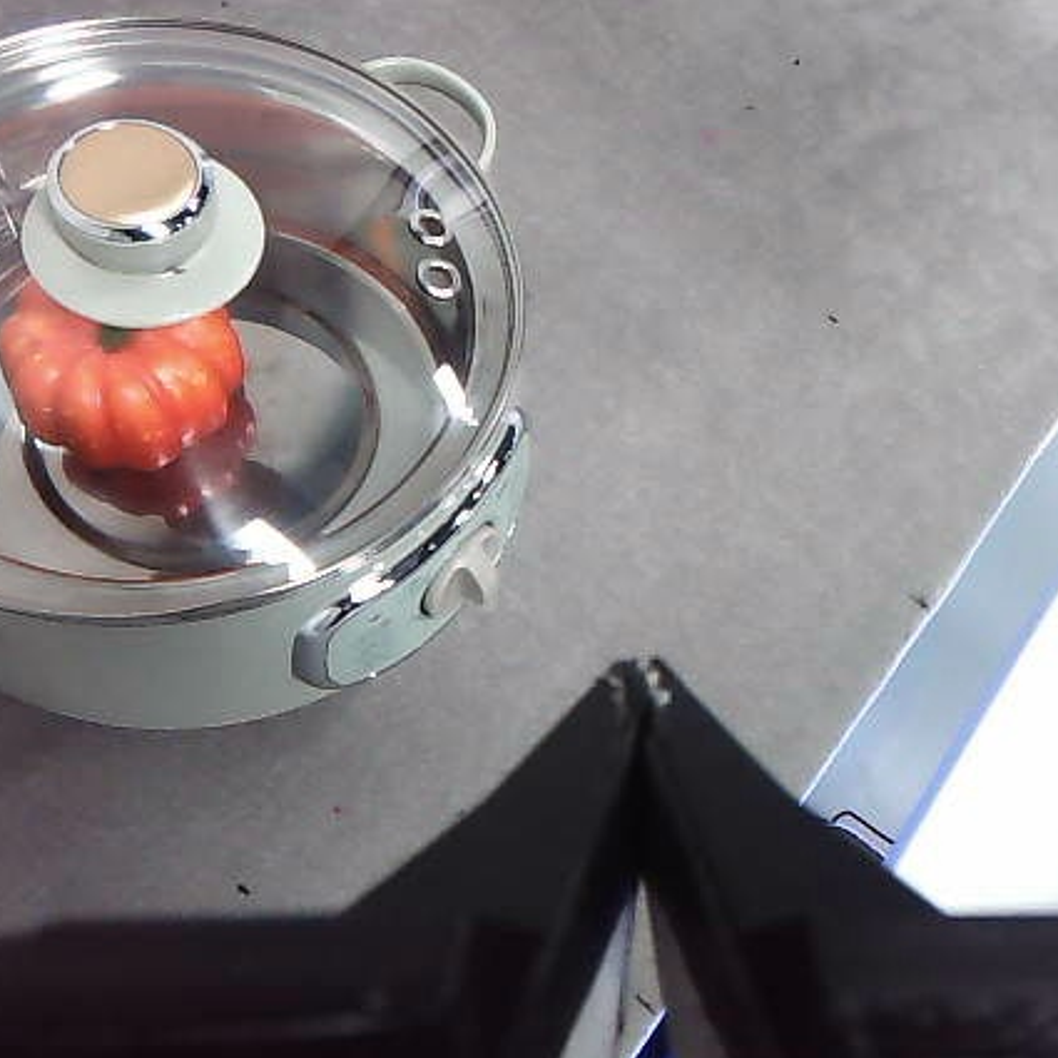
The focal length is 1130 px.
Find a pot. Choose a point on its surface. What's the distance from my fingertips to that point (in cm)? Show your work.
Where the fingertips would meet: at (637, 697), depth ≈ 13.3 cm
Pot: at (197, 655), depth ≈ 36.1 cm
Ahead = object depth − fingertip depth = 36.1 − 13.3 = 22.8 cm
Right of the fingertips ≈ -14.0 cm
Down from the fingertips ≈ 3.3 cm
Straight-line distance = √(ahead² + right² + down²) = √(22.8² + (-14.0)² + 3.3²) = 27.0 cm
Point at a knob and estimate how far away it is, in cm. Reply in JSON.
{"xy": [135, 207], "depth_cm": 33.3}
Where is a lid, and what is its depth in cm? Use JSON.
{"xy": [299, 397], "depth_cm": 51.1}
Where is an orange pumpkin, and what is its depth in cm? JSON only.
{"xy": [115, 387], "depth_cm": 39.1}
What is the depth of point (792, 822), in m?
0.091
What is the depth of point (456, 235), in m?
0.429
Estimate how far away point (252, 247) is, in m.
0.361
